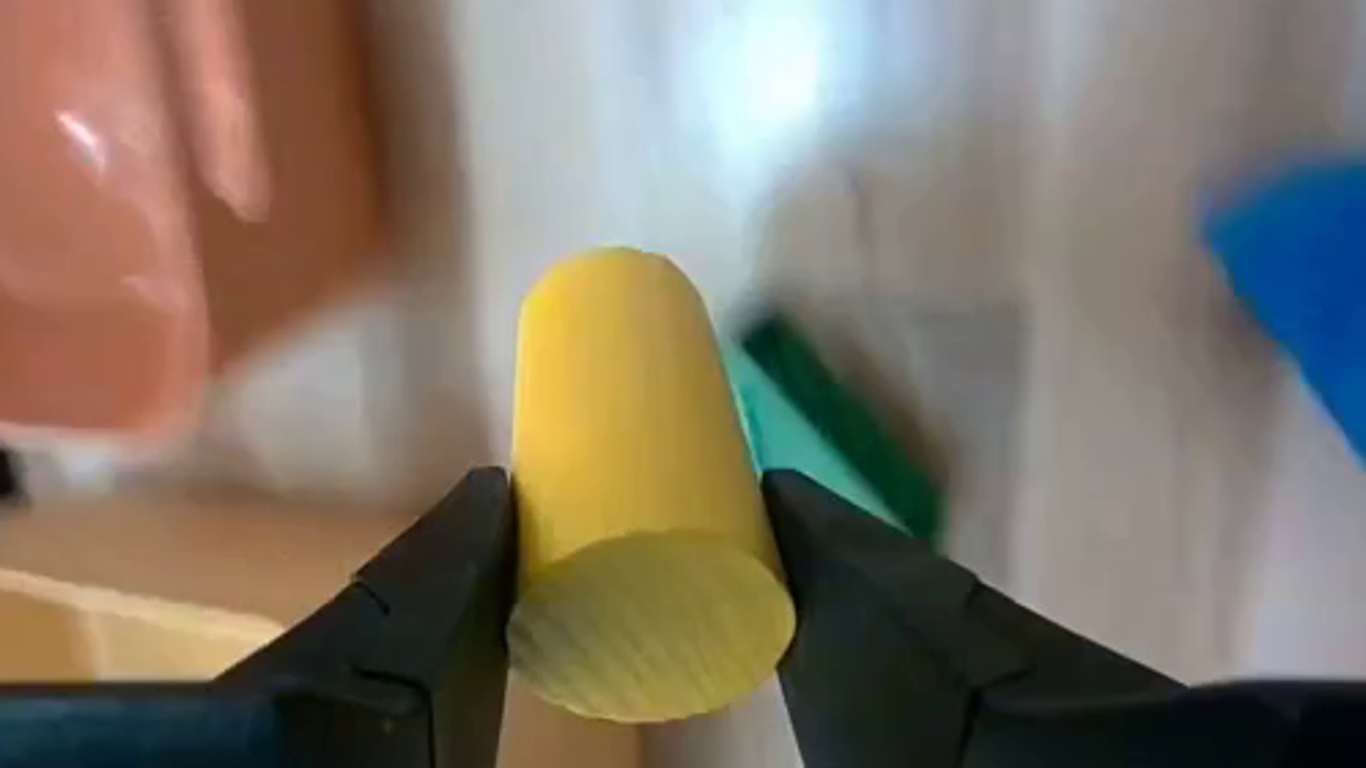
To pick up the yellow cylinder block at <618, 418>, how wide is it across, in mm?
26 millimeters.
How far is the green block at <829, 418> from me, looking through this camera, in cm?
19 centimeters.
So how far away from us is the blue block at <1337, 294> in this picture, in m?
0.13 meters.
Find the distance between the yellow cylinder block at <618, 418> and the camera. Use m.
0.09 meters.
